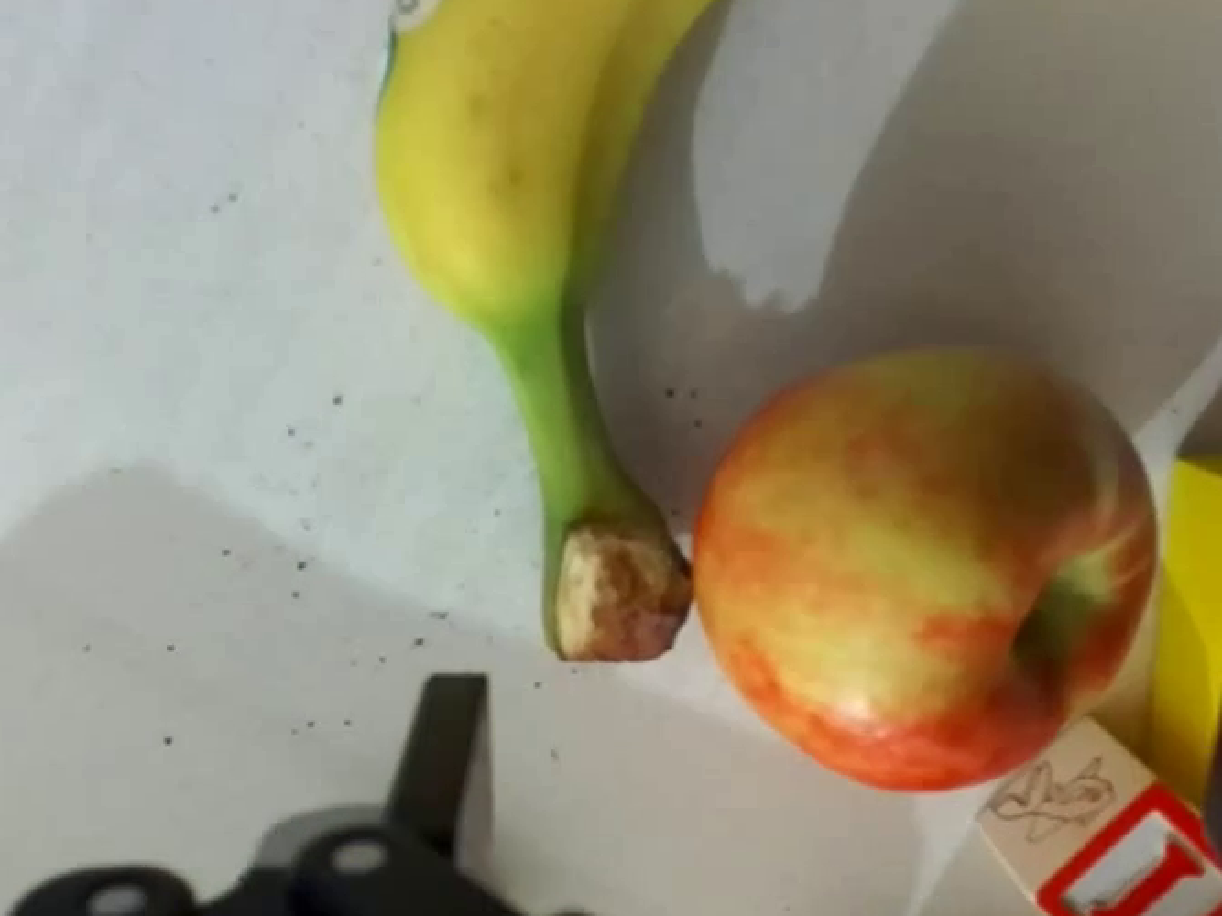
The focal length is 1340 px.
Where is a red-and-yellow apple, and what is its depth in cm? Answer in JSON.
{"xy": [922, 554], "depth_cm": 17.6}
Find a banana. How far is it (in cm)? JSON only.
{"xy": [548, 13], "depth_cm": 18.3}
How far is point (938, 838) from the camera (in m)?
0.26
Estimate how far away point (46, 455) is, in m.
0.23
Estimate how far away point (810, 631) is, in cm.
18.2
